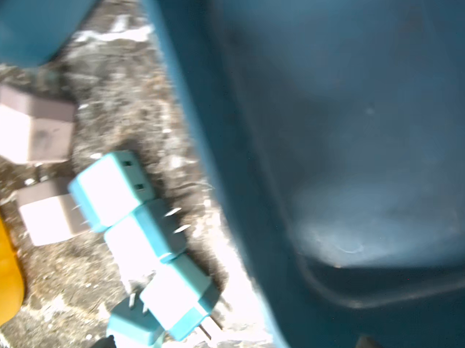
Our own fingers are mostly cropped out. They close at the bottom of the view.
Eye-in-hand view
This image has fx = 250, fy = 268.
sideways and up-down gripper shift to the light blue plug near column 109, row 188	Left 8.6 cm, then up 2.3 cm.
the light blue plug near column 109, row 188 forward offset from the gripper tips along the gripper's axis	9.6 cm.
